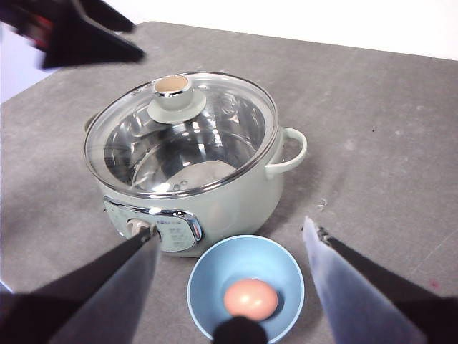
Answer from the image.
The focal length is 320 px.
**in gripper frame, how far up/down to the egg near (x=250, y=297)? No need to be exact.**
Down: 18 centimetres

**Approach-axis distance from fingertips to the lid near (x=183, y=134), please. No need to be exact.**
37 centimetres

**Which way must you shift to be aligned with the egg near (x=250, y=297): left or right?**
Right

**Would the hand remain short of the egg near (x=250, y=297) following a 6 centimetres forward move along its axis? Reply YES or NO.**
YES

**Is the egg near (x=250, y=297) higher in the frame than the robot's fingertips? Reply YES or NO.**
NO

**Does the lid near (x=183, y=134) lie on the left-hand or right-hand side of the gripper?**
Left

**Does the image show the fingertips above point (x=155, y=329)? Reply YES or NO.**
YES

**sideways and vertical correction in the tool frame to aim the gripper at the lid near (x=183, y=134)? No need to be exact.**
Left: 8 centimetres, down: 6 centimetres

